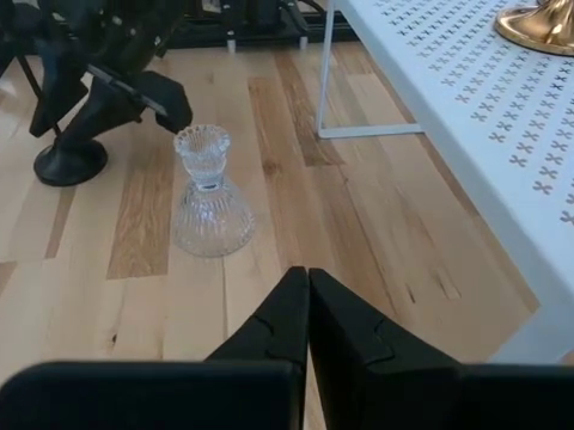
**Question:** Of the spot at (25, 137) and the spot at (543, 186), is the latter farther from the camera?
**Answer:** no

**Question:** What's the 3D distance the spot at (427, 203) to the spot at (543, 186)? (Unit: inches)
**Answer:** 9.0 in

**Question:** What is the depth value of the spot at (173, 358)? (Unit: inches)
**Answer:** 9.9 in

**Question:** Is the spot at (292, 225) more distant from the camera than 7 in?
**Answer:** yes

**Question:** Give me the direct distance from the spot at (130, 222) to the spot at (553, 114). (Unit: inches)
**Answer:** 11.9 in

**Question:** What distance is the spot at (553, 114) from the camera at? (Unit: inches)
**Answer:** 7.0 in

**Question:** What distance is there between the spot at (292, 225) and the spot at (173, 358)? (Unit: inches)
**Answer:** 5.7 in

